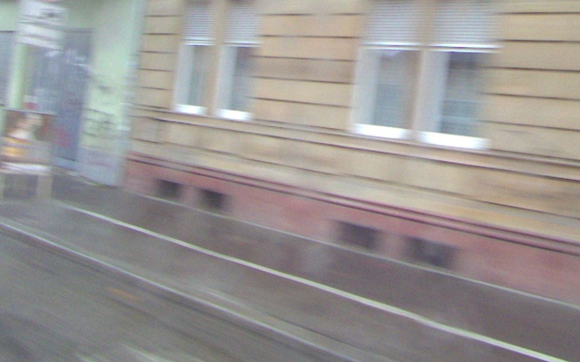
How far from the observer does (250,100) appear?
8912 millimetres

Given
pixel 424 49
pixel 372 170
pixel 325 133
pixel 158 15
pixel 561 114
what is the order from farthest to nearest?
1. pixel 158 15
2. pixel 325 133
3. pixel 372 170
4. pixel 424 49
5. pixel 561 114

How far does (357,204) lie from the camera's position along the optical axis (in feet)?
24.2

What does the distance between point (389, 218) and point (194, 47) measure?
5.22 metres

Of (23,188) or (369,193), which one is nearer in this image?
(369,193)

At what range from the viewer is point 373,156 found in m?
7.26

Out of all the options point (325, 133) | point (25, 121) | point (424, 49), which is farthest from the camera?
point (25, 121)

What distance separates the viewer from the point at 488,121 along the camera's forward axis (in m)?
6.26

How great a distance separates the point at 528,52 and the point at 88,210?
21.8 ft

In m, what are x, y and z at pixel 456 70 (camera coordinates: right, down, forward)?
(2.26, -1.45, 7.17)

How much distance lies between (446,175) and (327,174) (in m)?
1.81

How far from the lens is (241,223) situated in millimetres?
8472

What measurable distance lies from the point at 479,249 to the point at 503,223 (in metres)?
0.42

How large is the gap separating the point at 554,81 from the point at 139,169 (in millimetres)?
7226

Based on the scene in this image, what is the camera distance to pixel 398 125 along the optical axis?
25.3 ft

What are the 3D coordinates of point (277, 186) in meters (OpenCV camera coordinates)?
(-0.16, 0.06, 8.33)

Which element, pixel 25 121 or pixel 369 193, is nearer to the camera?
pixel 369 193

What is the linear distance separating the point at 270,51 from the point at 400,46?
85.5 inches

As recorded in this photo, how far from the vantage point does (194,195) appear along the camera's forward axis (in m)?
9.41

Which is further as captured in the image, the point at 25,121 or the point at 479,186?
the point at 25,121

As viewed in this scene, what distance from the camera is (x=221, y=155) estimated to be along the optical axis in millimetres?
9165

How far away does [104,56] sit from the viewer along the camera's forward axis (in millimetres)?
11241

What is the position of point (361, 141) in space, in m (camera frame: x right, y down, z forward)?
(0.98, -0.52, 7.42)
